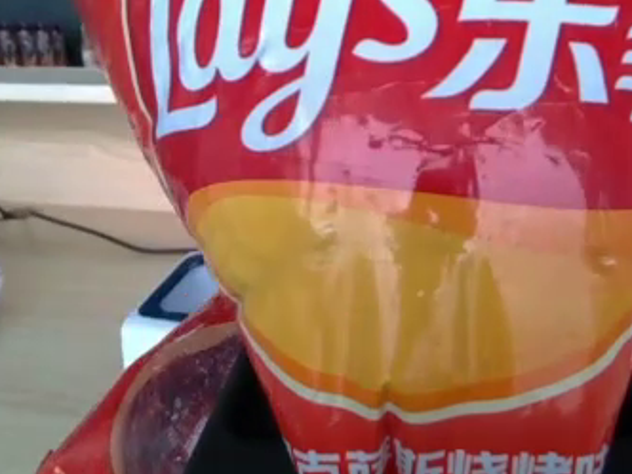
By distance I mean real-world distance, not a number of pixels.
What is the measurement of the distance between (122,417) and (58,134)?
749mm

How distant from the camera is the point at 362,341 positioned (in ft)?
0.203

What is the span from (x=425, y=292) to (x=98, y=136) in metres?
0.761

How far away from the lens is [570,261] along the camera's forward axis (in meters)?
0.058

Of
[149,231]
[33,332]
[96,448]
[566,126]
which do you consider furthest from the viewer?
[149,231]

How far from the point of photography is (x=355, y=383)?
0.063 m

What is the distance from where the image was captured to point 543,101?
56 mm

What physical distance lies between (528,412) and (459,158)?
2.7 centimetres

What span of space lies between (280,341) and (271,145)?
0.020 m

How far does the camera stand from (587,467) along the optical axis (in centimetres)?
6.4

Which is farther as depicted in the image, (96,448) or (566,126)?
(96,448)

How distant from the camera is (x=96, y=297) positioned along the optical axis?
572 mm

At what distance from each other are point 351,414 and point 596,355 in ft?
0.086

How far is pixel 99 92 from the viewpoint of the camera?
66.0cm

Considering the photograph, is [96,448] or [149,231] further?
[149,231]

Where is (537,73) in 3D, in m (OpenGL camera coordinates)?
(0.020, 0.015, -0.056)

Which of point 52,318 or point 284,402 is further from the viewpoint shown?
point 52,318

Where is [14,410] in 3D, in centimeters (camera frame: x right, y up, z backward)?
(-20.5, -11.9, -43.1)

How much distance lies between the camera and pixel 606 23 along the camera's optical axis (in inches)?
2.18

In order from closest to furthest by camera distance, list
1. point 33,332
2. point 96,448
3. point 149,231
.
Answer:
point 96,448, point 33,332, point 149,231

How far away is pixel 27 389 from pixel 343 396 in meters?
0.448

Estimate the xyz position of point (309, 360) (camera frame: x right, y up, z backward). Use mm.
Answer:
(-1, -13, -64)

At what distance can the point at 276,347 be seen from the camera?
0.215 ft
